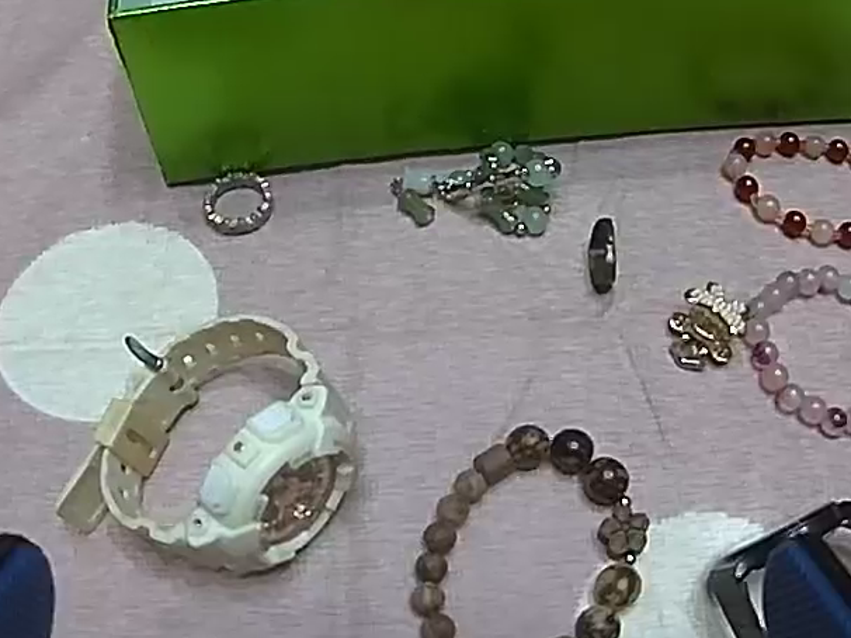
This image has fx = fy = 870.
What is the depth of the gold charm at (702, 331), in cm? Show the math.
Actual size ≈ 2.6 cm
Opposite edges: (687, 369), (721, 288)
Size in pixels = √((721 − 687)² + (369 − 288)²) = 88 px
Distance from the camera = focal length × actual size ÷ size in pixels = 870 × 2.6 ÷ 88 = 25.7 cm
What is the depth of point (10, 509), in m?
0.22
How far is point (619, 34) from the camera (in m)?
0.24
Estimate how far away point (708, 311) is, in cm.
24.3
